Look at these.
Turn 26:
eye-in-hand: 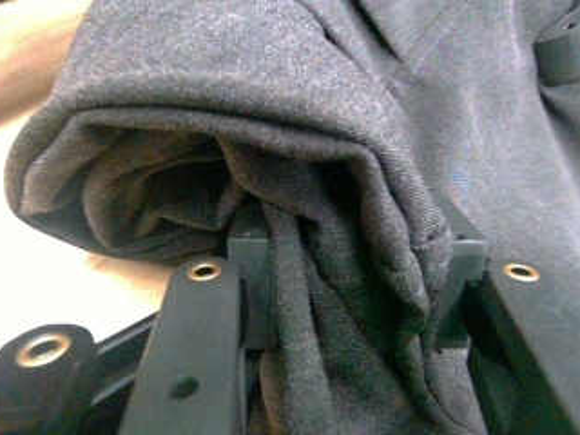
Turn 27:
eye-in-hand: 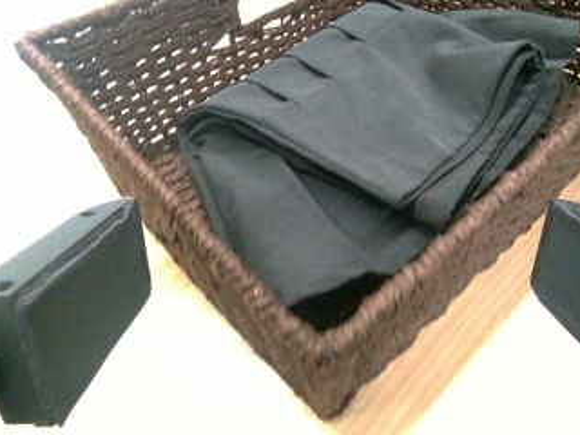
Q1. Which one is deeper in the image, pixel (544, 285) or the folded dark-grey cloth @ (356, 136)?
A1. the folded dark-grey cloth @ (356, 136)

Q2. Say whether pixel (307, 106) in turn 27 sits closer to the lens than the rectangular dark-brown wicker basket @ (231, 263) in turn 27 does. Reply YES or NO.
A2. NO

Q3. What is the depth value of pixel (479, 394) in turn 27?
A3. approx. 22.1 cm

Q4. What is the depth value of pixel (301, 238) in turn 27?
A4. approx. 23.0 cm

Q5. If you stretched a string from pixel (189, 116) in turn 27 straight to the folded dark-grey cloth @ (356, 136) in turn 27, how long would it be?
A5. approx. 13.0 cm

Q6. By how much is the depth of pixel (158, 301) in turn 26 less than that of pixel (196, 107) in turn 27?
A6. 19.2 cm

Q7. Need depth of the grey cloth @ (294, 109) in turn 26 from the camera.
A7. approx. 6.1 cm

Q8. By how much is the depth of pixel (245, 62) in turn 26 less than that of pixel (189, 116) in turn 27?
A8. 24.6 cm

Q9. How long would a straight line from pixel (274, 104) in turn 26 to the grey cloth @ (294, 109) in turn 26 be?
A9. approx. 0.3 cm

